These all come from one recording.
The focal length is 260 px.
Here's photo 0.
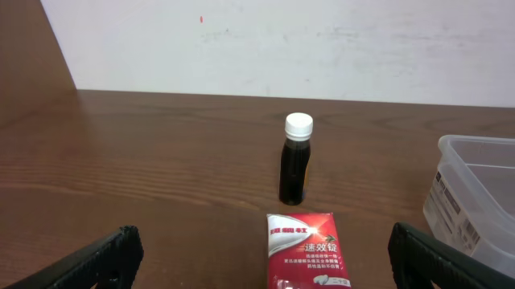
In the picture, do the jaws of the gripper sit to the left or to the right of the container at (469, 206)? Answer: Left.
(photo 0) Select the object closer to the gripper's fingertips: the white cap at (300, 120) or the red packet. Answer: The red packet.
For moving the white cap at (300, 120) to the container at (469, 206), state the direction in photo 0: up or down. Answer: Down.
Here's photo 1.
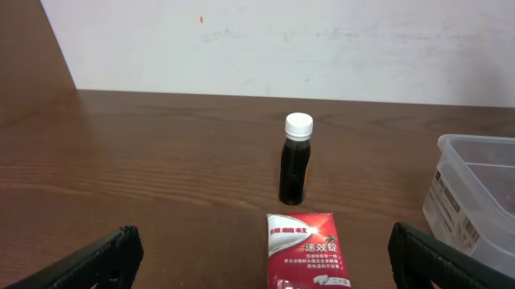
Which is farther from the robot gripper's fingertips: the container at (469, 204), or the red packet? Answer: The container.
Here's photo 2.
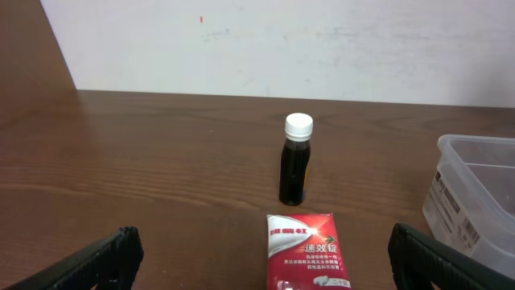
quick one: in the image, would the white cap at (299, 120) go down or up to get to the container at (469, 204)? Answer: Down.
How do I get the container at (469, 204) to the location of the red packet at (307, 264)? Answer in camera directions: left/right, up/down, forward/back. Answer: 14.5 cm to the left, then 5.0 cm down, then 0.4 cm back.
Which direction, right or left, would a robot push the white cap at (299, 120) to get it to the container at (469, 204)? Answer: Right.
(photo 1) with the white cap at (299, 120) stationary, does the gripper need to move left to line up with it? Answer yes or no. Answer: No.
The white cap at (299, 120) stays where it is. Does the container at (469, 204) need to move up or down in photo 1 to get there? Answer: Up.
